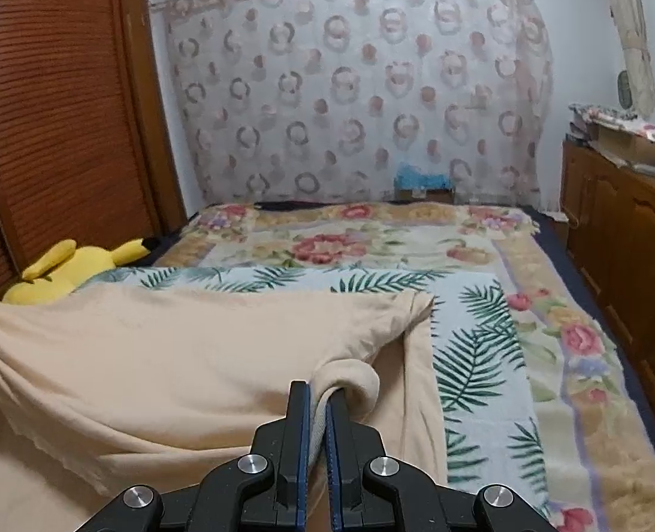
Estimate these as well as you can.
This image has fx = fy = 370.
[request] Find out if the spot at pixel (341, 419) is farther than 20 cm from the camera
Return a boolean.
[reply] false
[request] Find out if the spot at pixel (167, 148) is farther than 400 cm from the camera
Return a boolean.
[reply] false
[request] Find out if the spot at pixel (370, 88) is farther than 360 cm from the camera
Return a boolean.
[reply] false
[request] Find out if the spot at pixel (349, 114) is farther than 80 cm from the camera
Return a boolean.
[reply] true
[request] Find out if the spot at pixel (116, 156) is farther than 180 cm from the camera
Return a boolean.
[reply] false
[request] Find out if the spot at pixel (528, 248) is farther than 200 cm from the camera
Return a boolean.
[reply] false
